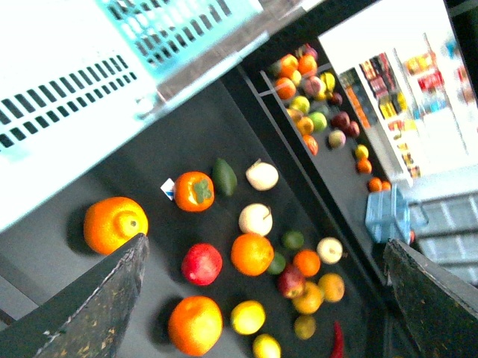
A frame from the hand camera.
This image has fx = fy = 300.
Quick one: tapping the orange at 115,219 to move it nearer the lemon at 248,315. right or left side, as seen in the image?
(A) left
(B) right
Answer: A
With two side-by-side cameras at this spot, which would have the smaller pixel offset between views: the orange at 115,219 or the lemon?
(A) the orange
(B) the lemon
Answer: B
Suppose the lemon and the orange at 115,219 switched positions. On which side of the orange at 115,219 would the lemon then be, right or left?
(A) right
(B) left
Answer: B
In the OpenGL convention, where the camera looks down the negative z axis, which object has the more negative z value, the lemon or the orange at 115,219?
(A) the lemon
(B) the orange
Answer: A
